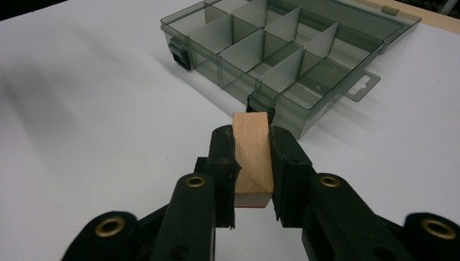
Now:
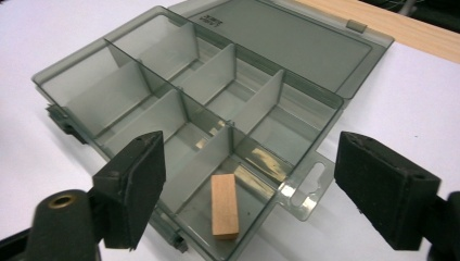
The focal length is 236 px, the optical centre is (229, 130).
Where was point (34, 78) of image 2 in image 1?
[162, 20]
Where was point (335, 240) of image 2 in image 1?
[375, 134]
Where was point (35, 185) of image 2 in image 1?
[156, 92]
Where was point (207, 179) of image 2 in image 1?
hidden
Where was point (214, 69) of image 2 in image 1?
[284, 24]
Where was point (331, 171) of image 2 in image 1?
[375, 79]
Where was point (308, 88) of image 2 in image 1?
[355, 37]
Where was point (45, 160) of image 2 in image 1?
[160, 79]
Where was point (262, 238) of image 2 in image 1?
[321, 129]
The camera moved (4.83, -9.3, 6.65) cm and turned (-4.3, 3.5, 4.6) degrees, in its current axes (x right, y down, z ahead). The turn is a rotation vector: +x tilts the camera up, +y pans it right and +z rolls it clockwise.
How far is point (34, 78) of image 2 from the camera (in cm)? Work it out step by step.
In image 1: (162, 20)
Lens distortion: small
Without the rotation = (162, 20) rotated by (4.3, -3.5, -4.6) degrees = (133, 2)
Disparity in x = 133 - 34 = 99 px
Pixels from centre = 133 - 229 = -96 px
Depth = (focal length * move right - pixels from centre * move ahead) / disparity = (236 * 4.83 - (-96) * 6.65) / 99 = (1139.88 - (-638.4)) / 99 = 1778.28 / 99 = 18.0 cm
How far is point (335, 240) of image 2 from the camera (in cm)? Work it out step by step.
In image 1: (375, 134)
Lens distortion: small
Without the rotation = (375, 134) rotated by (4.3, -3.5, -4.6) degrees = (355, 106)
Disparity in y = 106 - 240 = -134 px
Pixels from centre = 106 - 130 = -24 px
Depth = (focal length * move down - pixels from centre * move ahead) / disparity = (236 * (-9.3) - (-24) * 6.65) / (-134) = (-2194.8 - (-159.6)) / (-134) = -2035.2 / (-134) = 15.2 cm
